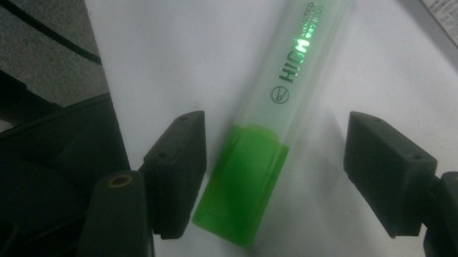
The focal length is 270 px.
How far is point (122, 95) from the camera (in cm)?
11.9
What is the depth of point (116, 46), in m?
0.12
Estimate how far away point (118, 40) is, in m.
0.12
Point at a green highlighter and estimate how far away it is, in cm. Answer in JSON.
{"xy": [232, 207], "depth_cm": 9.6}
